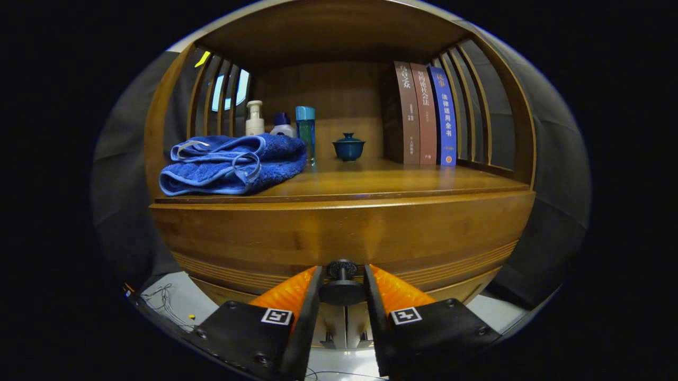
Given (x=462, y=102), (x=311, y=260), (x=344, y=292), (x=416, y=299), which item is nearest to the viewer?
(x=416, y=299)

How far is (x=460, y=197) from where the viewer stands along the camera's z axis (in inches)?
5.01

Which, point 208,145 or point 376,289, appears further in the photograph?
point 208,145

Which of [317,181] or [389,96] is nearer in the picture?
[317,181]

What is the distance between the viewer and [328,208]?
0.12 metres

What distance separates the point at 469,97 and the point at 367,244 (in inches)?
15.10

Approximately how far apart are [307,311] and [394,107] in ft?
1.32

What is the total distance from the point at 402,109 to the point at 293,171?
0.24 m

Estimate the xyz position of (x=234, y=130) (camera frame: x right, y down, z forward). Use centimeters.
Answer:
(-27.8, -19.6, 34.9)

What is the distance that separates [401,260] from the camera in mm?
133

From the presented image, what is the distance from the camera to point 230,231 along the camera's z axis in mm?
122

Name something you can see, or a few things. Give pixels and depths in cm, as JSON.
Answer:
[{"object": "teal-capped bottle", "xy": [305, 134], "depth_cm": 32.4}, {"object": "small white bottle", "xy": [282, 127], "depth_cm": 33.4}, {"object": "wooden cabinet", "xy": [339, 232], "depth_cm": 12.5}, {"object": "folded blue towel", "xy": [232, 164], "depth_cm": 12.4}, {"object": "pump bottle", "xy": [255, 119], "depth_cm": 30.6}, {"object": "dark lidded cup", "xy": [349, 147], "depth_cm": 34.7}]

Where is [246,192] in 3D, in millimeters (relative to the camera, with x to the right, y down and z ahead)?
(-88, -5, 140)

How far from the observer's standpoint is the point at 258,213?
4.66 inches

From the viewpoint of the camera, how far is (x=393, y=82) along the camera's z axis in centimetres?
28.1

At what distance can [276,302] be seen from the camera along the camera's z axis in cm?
7.8

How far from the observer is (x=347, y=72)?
379mm

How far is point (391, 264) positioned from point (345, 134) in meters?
0.32
